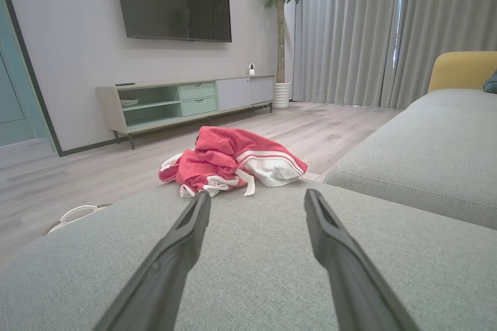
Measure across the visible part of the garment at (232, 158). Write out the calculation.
True size ≈ 11.7 cm
Edge pixels: (232, 128), (233, 188)
Apparent size = √((233 − 232)² + (188 − 128)²) = 60 px
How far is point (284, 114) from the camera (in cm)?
306.9
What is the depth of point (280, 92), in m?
3.40
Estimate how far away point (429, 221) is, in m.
0.33
